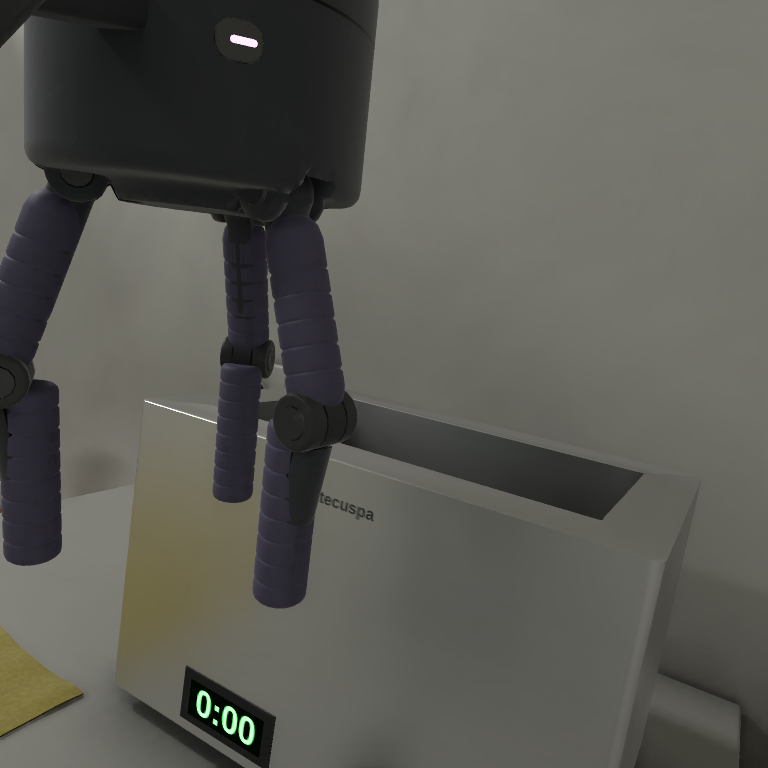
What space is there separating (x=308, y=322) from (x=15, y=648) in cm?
38.4

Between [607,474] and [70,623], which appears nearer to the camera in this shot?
[607,474]

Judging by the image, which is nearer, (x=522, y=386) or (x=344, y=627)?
(x=344, y=627)

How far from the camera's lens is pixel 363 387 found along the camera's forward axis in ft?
2.065

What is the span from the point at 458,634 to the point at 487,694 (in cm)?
2.5

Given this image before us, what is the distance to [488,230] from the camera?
22.02 inches

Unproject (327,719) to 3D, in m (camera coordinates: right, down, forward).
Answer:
(-0.026, 0.155, 0.298)

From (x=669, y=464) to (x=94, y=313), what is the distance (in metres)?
0.692

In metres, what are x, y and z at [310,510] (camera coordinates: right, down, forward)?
(-0.018, 0.031, 0.158)

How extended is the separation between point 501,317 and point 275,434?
42.9 cm

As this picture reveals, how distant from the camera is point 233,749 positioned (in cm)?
32.8

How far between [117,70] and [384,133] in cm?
51.2

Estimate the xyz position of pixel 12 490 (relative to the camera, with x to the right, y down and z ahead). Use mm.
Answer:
(-94, 27, 164)

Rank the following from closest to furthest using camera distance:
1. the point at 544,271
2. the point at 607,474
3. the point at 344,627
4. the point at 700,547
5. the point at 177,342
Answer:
1. the point at 344,627
2. the point at 607,474
3. the point at 700,547
4. the point at 544,271
5. the point at 177,342

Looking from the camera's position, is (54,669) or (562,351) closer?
(54,669)

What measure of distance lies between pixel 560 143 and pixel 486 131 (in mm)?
67

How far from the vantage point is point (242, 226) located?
0.199 meters

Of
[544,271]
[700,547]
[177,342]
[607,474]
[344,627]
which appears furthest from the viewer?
[177,342]

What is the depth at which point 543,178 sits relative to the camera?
0.534m

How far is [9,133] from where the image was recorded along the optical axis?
901 mm

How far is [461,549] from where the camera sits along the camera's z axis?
261 millimetres

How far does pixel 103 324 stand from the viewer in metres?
0.818

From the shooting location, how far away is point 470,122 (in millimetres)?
563
